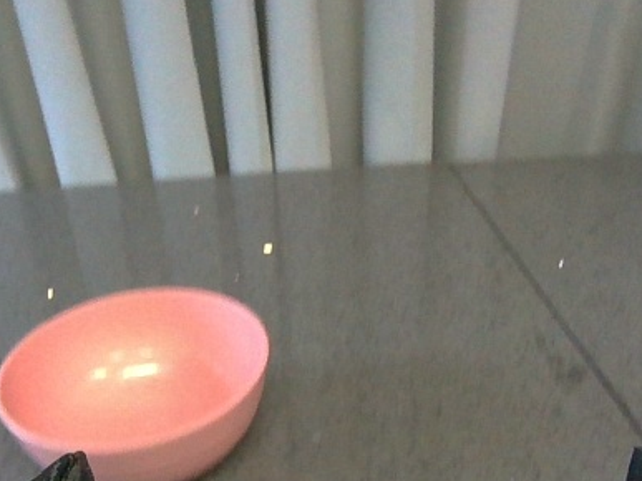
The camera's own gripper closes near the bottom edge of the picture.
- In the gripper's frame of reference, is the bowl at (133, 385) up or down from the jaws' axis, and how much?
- 15.8 centimeters down
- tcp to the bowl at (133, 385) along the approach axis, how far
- 23.9 centimeters
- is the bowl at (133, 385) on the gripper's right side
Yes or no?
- no
